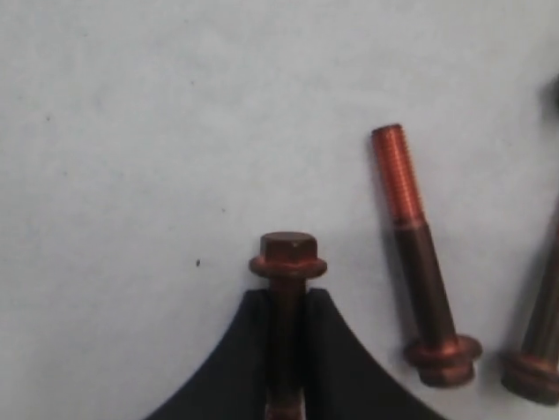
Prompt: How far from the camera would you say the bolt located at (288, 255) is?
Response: Judging by eye, the bolt located at (288, 255) is 10.9 cm from the camera.

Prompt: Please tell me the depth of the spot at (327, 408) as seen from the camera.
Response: The image puts the spot at (327, 408) at a depth of 8.0 cm.

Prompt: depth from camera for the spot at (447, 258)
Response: Relative to the camera, the spot at (447, 258) sits at a depth of 13.3 cm.

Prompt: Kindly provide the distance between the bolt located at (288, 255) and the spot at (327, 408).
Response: The actual distance between the bolt located at (288, 255) and the spot at (327, 408) is close to 3.9 cm.

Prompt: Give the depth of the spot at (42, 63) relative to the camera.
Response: The spot at (42, 63) lies at roughly 11.7 cm from the camera.

